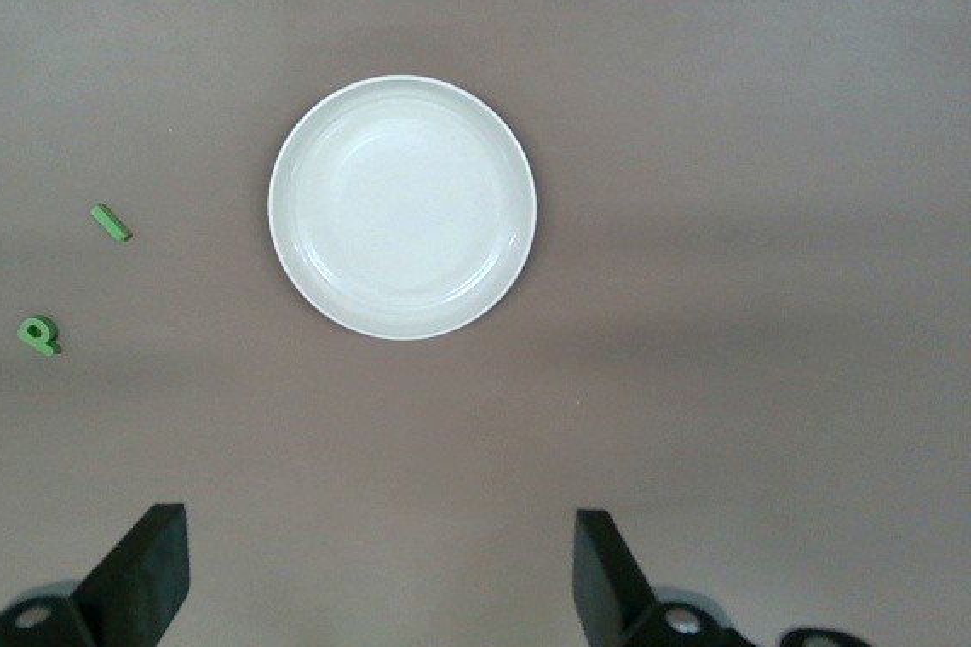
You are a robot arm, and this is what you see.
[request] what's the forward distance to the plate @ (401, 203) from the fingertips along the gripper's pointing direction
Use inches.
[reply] Approx. 14.0 inches.
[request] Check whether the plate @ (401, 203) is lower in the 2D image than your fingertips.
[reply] No.
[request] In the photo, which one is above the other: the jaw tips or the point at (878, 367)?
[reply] The point at (878, 367).
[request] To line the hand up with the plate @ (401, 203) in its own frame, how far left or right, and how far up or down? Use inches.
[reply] Left by 0.3 inches, then up by 3.2 inches.
